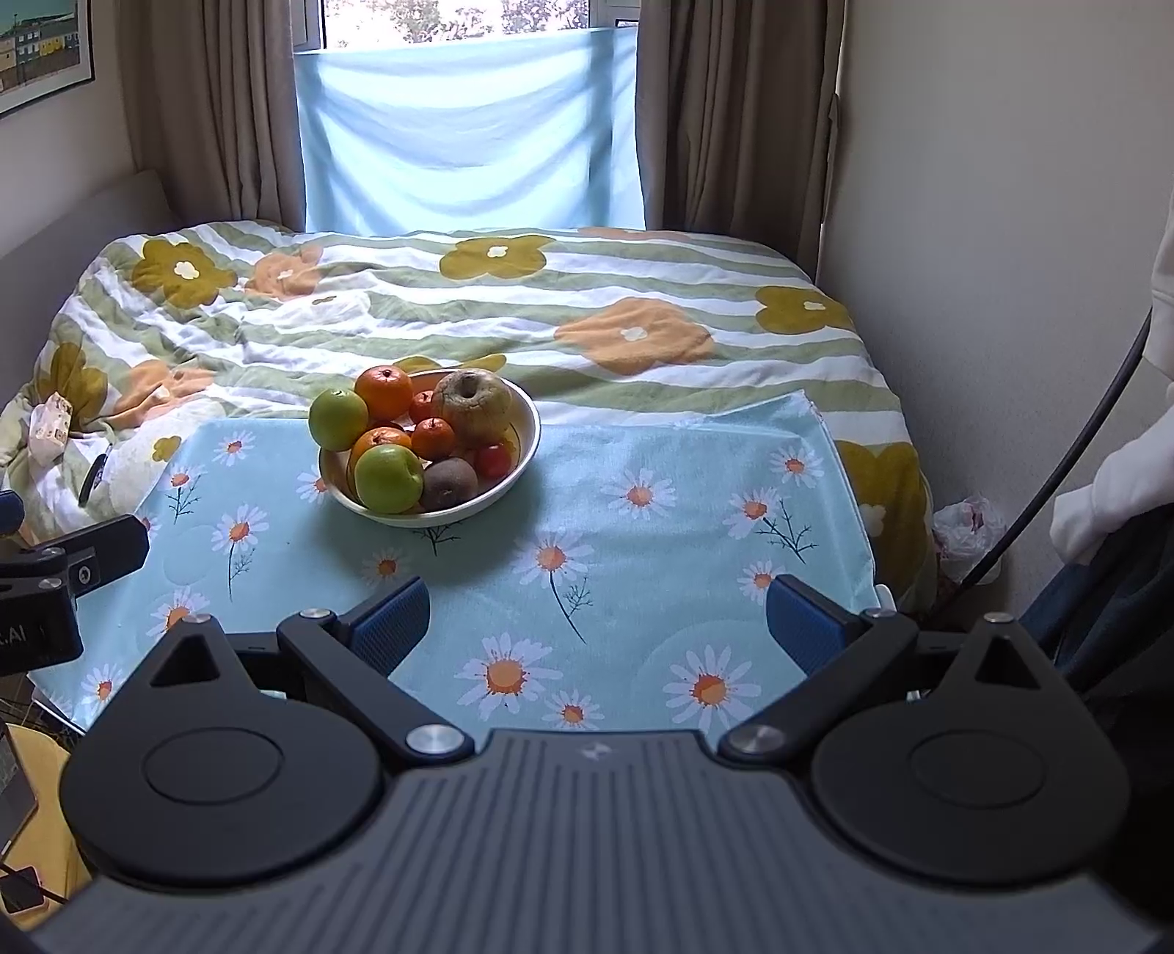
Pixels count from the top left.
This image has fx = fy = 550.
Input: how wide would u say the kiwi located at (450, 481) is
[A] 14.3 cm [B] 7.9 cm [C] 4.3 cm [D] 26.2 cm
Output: [C] 4.3 cm
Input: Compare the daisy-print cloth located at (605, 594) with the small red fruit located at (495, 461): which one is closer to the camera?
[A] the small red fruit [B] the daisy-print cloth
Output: [B] the daisy-print cloth
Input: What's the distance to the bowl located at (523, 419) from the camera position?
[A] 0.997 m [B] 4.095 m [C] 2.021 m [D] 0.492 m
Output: [D] 0.492 m
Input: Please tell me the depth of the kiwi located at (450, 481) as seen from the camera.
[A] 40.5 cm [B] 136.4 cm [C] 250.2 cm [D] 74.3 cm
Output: [A] 40.5 cm
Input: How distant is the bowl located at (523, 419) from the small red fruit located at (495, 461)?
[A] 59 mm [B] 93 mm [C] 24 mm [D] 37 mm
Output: [A] 59 mm
